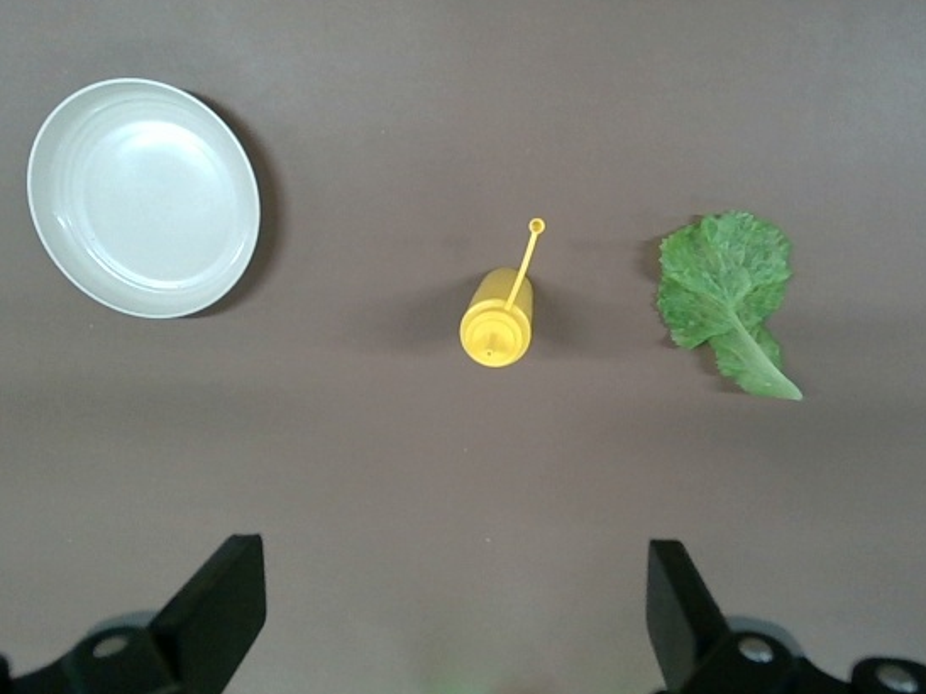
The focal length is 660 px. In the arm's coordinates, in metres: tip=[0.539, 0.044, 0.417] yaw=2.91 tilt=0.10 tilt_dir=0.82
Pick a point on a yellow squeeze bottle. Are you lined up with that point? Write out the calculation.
Yellow squeeze bottle: at (495, 329)
Spot straight below the gripper: (505, 325)
Gap right in the picture: about -0.007 m
Gap up in the picture: about -0.003 m
Picture right, in the arm's axes = (cos(yaw), sin(yaw)) = (cos(2.91), sin(2.91)) = (-0.973, 0.230)
Picture up, in the arm's axes = (-sin(yaw), cos(yaw)) = (-0.230, -0.973)
Move = gap right * picture right + gap up * picture up = -0.007 * (-0.973, 0.230) + (-0.003) * (-0.230, -0.973) = (0.008, 0.001) m
Target = tip + move = (0.539, 0.044) + (0.008, 0.001) = (0.547, 0.045) m
Length of the move = sqrt(0.008^2 + 0.001^2) = 0.008 m
Lined up (within 0.02 m)? 0.008 < 0.02, so yes
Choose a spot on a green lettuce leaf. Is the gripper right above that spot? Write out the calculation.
Green lettuce leaf: at (725, 266)
Spot straight below the gripper: (505, 325)
Gap right in the picture: about 0.177 m
Gap up in the picture: about 0.021 m
Picture right, in the arm's axes = (cos(yaw), sin(yaw)) = (cos(2.91), sin(2.91)) = (-0.973, 0.230)
Picture up, in the arm's axes = (-sin(yaw), cos(yaw)) = (-0.230, -0.973)
Move = gap right * picture right + gap up * picture up = 0.177 * (-0.973, 0.230) + 0.021 * (-0.230, -0.973) = (-0.177, 0.020) m
Target = tip + move = (0.539, 0.044) + (-0.177, 0.020) = (0.362, 0.064) m
Length of the move = sqrt((-0.177)^2 + 0.020^2) = 0.178 m
Lined up (within 0.02 m)? 0.178 >= 0.02, so no
